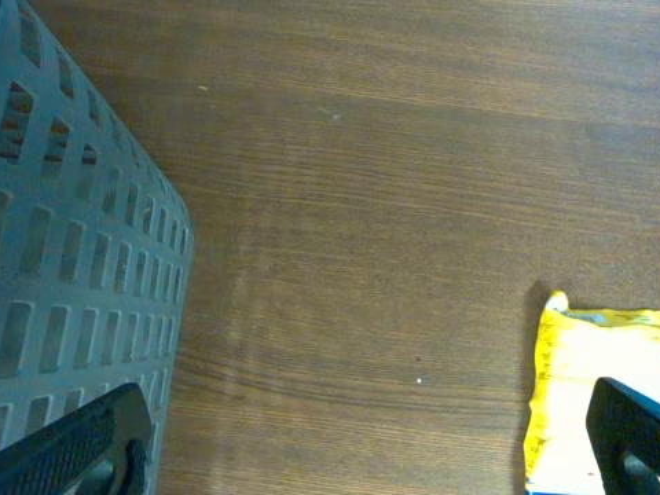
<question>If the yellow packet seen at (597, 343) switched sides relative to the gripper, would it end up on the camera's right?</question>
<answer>no</answer>
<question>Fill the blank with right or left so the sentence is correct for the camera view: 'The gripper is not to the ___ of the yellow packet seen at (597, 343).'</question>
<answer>right</answer>
